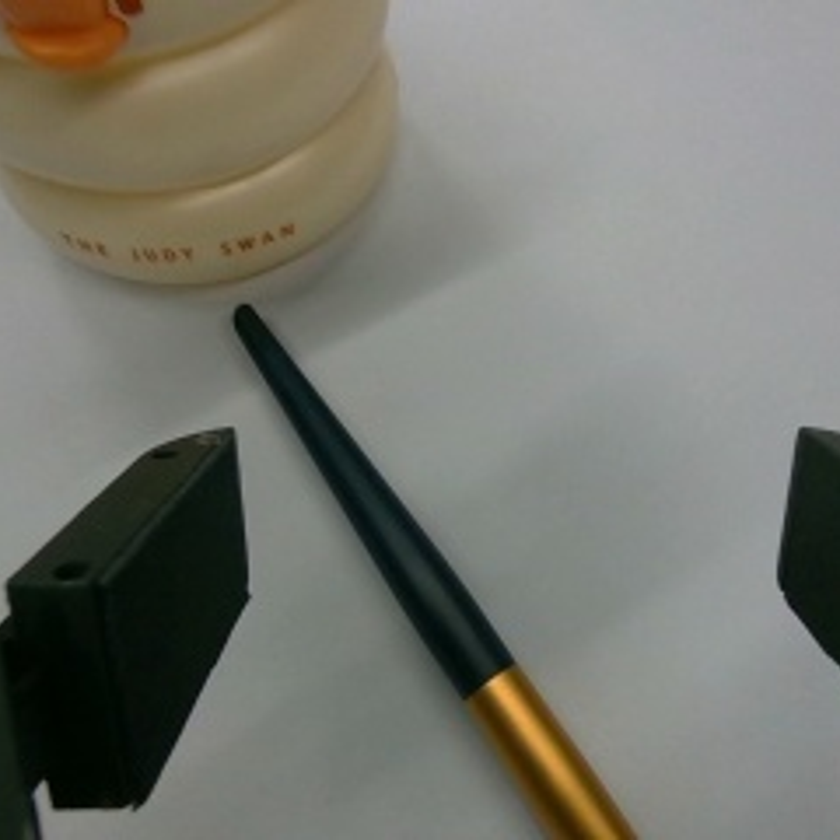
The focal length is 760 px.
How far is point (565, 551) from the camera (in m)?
0.162
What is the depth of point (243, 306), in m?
0.184
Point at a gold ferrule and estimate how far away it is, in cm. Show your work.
Location: (565, 796)
Edge pixels: (518, 784), (577, 747)
Size in pixels = √((577 − 518)² + (784 − 747)²) = 70 px
True size ≈ 1.3 cm
Depth = focal length × true size ÷ size in pixels = 760 × 1.3 ÷ 70 = 14.1 cm
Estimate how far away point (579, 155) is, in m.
0.209
